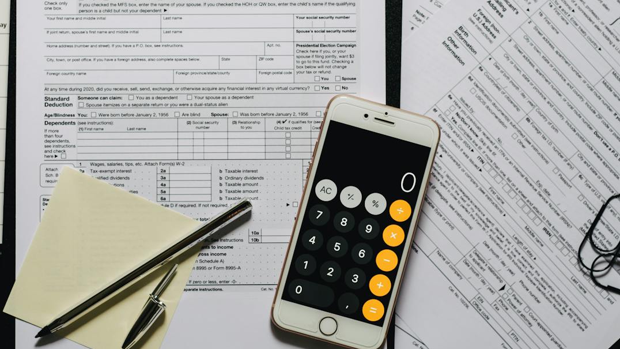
Query: Tell me how far into the scene the silver ballpoint pen near (152, 264) sits, measured from the camera. Give it in centimetres. Leave out the unit.
Result: 45.5
Query: Roughly how far is the white smartphone near (354, 224) from the silver ballpoint pen near (152, 264) in the actual scene? Give it in centimetres. Leave out the unit.
Result: 11.6
Query: what is distance of the surface at (239, 271) to the camera
Give it in centimetres. Leave out the unit.
Result: 46.1
Query: Let me know the depth of the yellow sticky note. Give it in centimetres. Leave out the unit.
Result: 45.7
Query: How far does the white smartphone lie from the point of view of this shot? Give it in centimetres. Leave out the unit.
Result: 45.7
Query: Quick sanity check: the surface at (86, 154) more than 30 cm out from the camera?
Result: Yes.
Query: Give the depth of the surface at (9, 262) relative to the camera. Give it in centimetres. Leave out the unit.
Result: 45.7
Query: Could you estimate how far the surface at (39, 121) is from the camera? Give it in centimetres. Leave out the unit.
Result: 45.9
